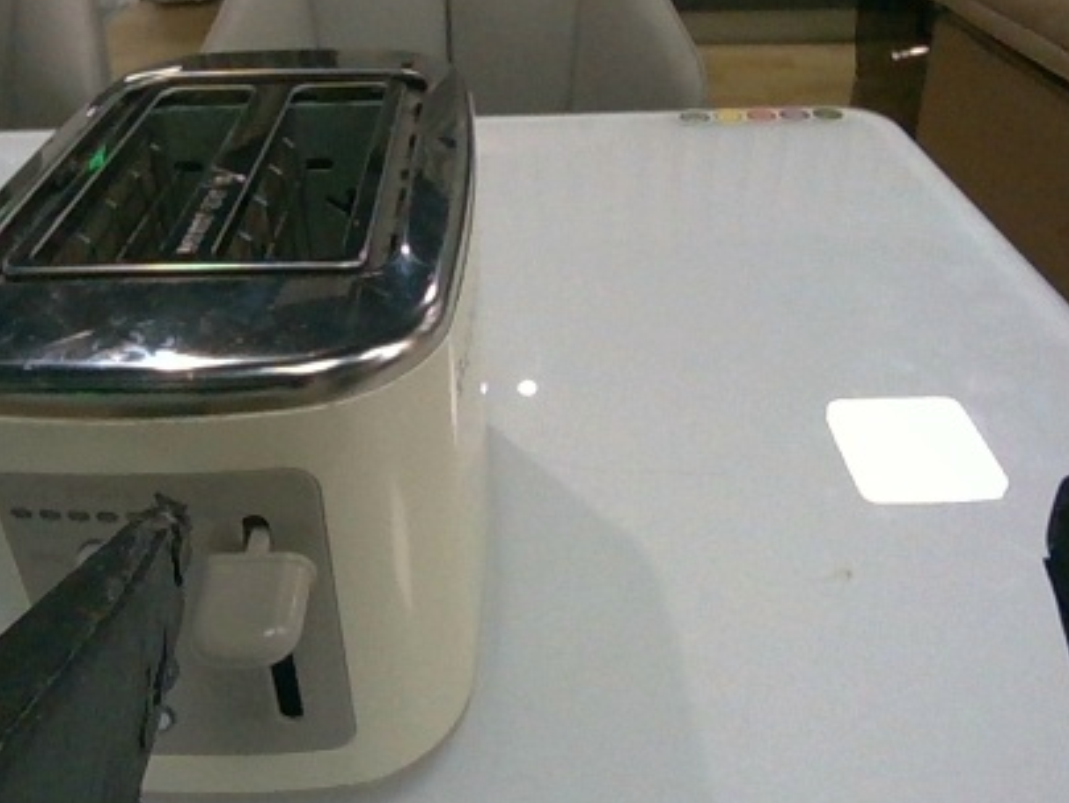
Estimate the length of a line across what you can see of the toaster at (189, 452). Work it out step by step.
True size ≈ 27.2 cm
Edge pixels: (176, 65), (201, 796)
Size in pixels = √((201 - 176)² + (796 - 65)²) = 731 px
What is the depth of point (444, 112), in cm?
38.8
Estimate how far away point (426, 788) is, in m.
0.360
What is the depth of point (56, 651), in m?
0.078
